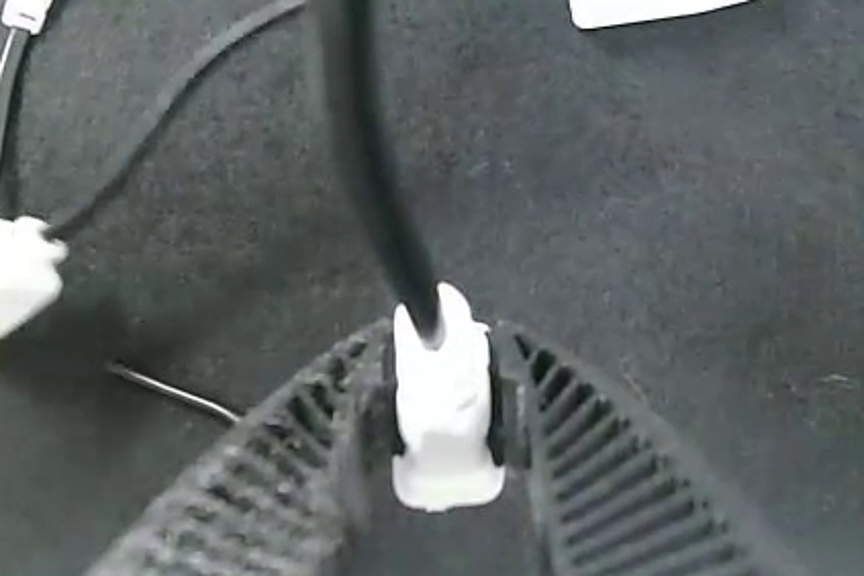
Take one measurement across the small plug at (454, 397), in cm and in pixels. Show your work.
Real span ≈ 1.2 cm
Edge pixels: (397, 397), (491, 397)
Span in pixels = 491 - 397 = 94 px
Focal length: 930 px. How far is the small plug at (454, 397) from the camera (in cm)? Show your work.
Distance = focal length · real span / span in pixels = 930 · 1.2 / 94 = 11.9 cm
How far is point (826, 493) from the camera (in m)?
0.202
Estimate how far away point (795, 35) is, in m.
0.232
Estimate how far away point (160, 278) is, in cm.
22.8
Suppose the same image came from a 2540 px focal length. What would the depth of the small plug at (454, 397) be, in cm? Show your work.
Distance = focal length · real span / span in pixels = 2540 · 1.2 / 94 = 32.4 cm
